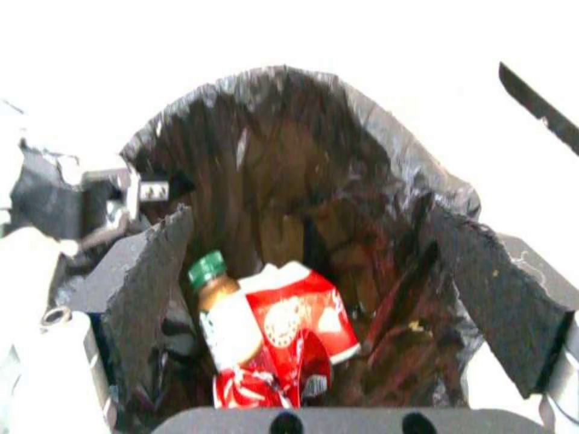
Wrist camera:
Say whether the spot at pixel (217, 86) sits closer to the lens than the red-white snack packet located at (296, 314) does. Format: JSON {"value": true}
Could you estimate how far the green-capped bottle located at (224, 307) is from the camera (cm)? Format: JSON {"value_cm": 29.6}
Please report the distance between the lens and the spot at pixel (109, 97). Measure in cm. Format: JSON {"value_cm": 43.9}
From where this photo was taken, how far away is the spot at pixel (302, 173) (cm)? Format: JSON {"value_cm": 27.8}
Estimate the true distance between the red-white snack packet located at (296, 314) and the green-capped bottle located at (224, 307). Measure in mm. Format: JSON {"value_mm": 79}
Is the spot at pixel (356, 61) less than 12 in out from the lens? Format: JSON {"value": false}
